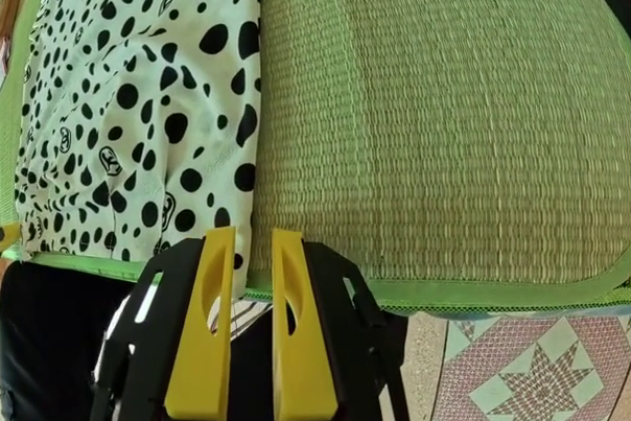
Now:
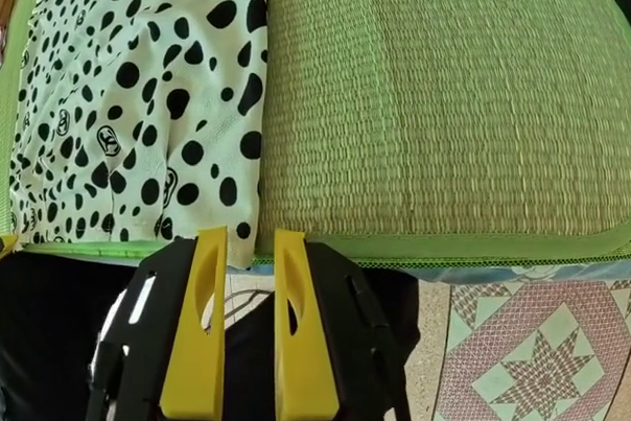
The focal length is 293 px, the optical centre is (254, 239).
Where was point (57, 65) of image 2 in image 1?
[58, 82]
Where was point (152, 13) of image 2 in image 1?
[147, 36]
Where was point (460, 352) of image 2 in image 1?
[457, 363]
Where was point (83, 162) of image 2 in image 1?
[86, 180]
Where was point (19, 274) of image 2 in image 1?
[25, 282]
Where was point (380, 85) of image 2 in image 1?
[357, 127]
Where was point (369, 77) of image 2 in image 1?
[346, 119]
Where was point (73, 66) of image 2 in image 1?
[72, 85]
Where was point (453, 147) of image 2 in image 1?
[428, 193]
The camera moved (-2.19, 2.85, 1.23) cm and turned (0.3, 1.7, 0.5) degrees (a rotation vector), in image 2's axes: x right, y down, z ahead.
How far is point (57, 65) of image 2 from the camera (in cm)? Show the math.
Match in image 1: (58, 82)
Lens distortion: too large to triangulate
Estimated depth ≈ 37.4 cm
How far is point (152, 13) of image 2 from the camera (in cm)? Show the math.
Match in image 1: (147, 36)
Lens distortion: too large to triangulate
Estimated depth ≈ 25.2 cm
